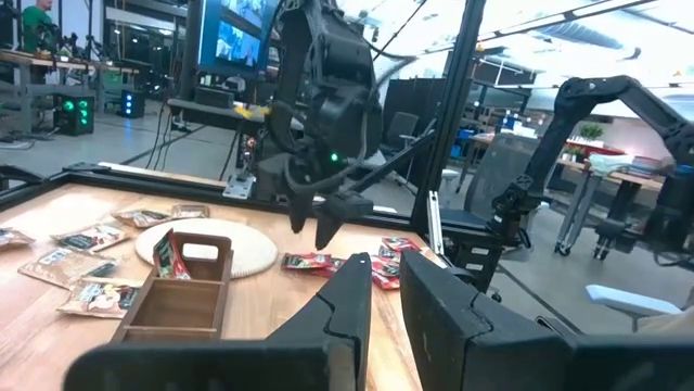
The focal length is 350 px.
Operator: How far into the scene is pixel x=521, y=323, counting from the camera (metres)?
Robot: around 0.062m
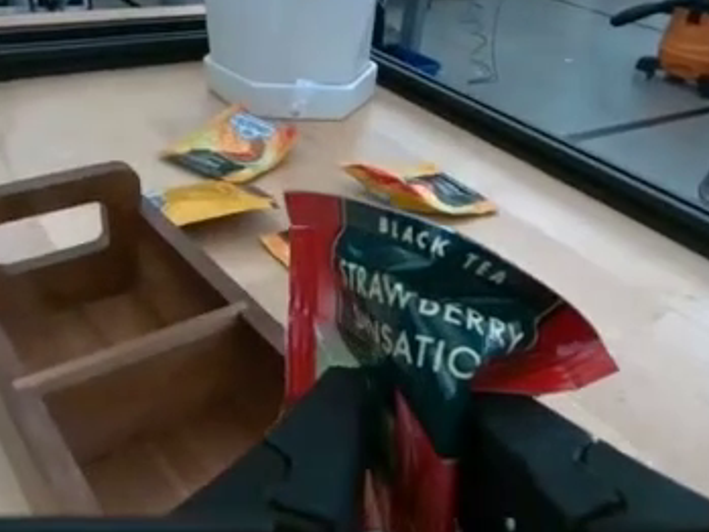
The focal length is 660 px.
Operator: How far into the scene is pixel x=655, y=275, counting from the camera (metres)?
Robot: around 0.346m
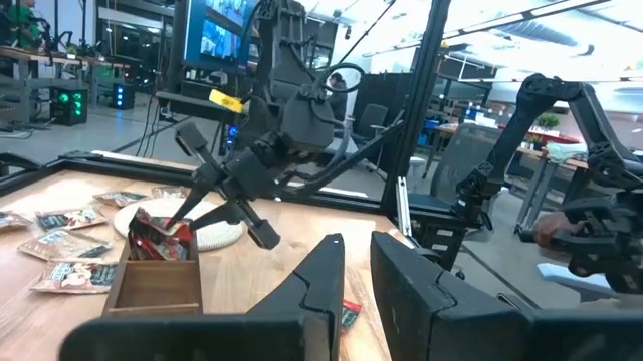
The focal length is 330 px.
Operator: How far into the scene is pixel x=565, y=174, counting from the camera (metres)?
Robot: around 3.539m
